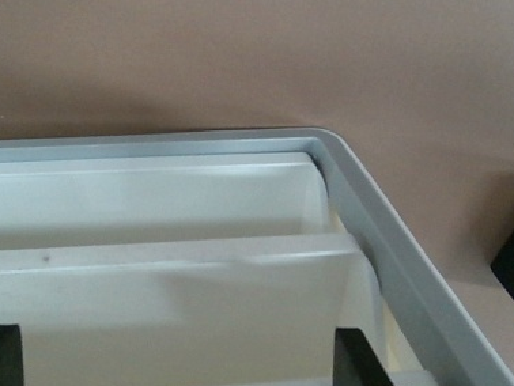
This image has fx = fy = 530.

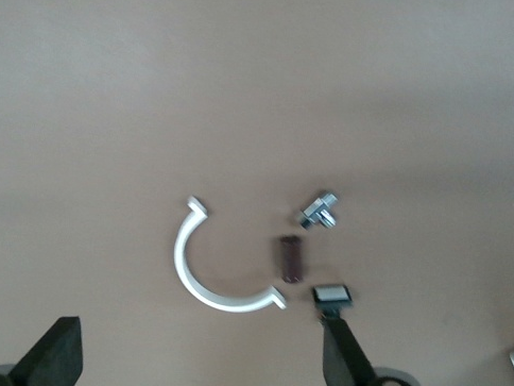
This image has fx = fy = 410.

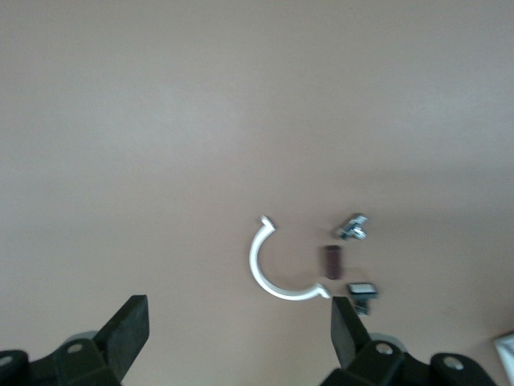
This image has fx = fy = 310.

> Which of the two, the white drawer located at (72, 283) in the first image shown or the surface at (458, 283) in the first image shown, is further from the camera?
The surface at (458, 283) in the first image shown sits farther back.
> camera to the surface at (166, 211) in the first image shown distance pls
260 mm, roughly.
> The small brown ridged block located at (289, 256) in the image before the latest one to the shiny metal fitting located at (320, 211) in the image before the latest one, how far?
Approximately 75 mm.
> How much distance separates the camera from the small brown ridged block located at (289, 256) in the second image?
It's 564 mm away.
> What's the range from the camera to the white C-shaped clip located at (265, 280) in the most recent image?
627 mm from the camera.
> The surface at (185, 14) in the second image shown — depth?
Maybe 498 mm.
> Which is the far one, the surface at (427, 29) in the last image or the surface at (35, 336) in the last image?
Farther: the surface at (35, 336) in the last image
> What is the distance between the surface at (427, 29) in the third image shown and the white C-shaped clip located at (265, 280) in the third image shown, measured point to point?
~547 mm
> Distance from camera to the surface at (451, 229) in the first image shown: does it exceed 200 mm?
yep
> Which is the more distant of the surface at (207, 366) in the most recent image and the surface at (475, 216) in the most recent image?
The surface at (207, 366) in the most recent image lies farther out.
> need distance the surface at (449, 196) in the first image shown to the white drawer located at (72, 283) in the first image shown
approx 220 mm
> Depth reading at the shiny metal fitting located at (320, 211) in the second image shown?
Approximately 555 mm.
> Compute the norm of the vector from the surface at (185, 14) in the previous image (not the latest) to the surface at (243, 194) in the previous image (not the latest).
Roughly 243 mm in a straight line.
